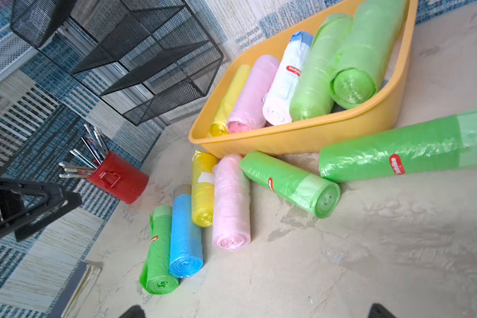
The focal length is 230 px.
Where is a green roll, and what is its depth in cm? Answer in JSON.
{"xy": [313, 193], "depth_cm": 24.6}
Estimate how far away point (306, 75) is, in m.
0.28
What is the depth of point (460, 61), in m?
0.27
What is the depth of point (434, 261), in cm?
19.1
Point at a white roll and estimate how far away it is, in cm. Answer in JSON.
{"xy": [279, 95], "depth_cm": 29.7}
